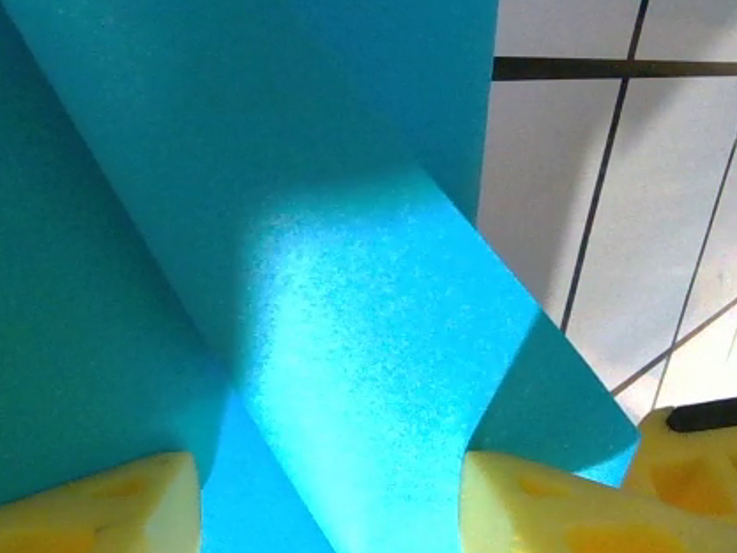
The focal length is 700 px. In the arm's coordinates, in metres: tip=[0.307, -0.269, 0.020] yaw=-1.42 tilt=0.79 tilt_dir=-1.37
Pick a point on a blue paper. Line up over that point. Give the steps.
Blue paper: at (357, 310)
Spot straight below the gripper: (323, 484)
Offset right in the image ≈ -0.001 m
Offset up in the image ≈ 0.029 m
Image right, in the arm's axes = (cos(yaw), sin(yaw)) = (cos(-1.42), sin(-1.42)) = (0.150, -0.989)
Image up, in the arm's axes = (-sin(yaw), cos(yaw)) = (0.989, 0.150)
Move = offset right × image right + offset up × image up = -0.001 × (0.150, -0.989) + 0.029 × (0.989, 0.150) = (0.029, 0.005) m
Target = tip + move = (0.307, -0.269) + (0.029, 0.005) = (0.336, -0.264) m
Length of the move = √(0.029² + 0.005²) = 0.029 m
Already lined up (within 0.02 m)? 0.029 ≥ 0.02, so no
